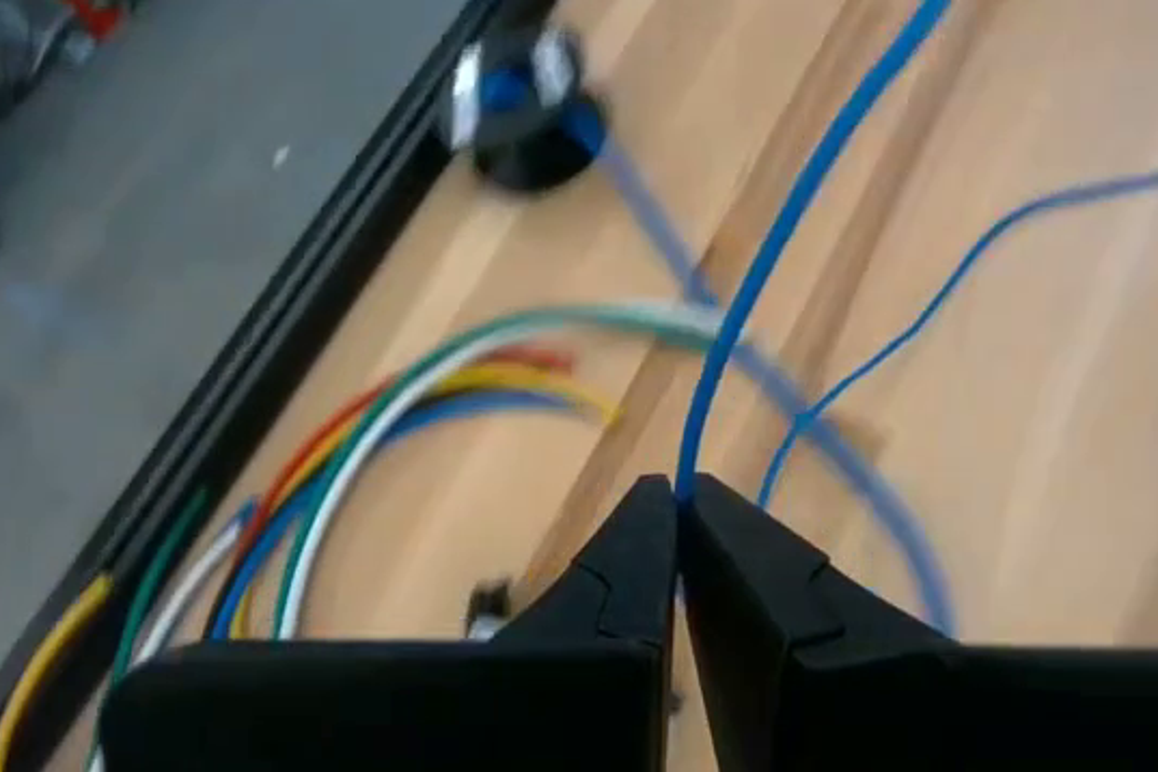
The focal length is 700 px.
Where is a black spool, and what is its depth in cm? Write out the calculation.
Pixel: (507, 128)
Endpoints: (445, 138), (582, 88)
Apparent size = √((582 − 445)² + (138 − 88)²) = 146 px
True size ≈ 5.9 cm
Depth = focal length × true size / apparent size = 700 × 5.9 / 146 = 28.3 cm
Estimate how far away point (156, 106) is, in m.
2.011
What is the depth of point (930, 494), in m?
0.206
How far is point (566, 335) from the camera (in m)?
0.268
